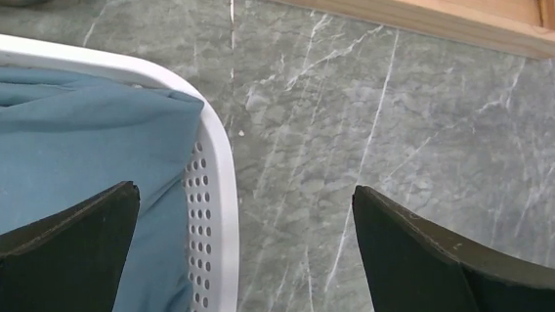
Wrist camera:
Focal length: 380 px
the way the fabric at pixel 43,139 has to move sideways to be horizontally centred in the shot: right.
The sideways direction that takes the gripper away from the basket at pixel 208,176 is right.
